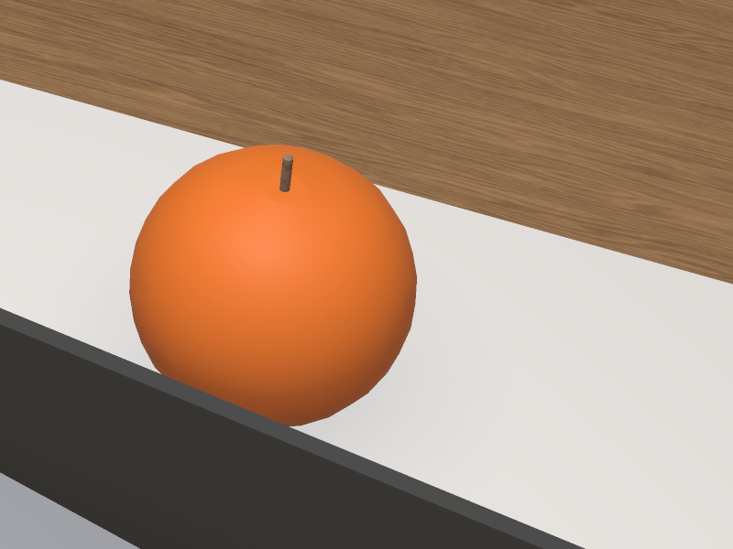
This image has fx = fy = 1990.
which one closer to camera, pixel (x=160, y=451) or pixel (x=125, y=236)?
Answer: pixel (x=160, y=451)
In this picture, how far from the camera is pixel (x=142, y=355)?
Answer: 53 cm
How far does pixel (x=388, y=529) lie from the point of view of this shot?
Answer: 42 cm
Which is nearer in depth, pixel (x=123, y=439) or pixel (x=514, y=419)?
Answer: pixel (x=123, y=439)
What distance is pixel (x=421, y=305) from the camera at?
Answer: 55 cm
